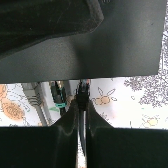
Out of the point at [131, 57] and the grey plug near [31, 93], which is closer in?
point at [131, 57]
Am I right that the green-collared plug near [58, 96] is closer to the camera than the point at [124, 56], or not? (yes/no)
No.
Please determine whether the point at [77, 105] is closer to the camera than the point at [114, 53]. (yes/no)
No.
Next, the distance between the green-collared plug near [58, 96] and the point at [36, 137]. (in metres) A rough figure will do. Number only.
0.10
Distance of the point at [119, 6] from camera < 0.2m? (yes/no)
Yes.
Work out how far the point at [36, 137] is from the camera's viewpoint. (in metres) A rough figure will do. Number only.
0.03
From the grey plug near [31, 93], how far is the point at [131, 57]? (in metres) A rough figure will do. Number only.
0.10
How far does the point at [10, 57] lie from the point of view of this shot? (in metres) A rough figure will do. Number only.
0.11
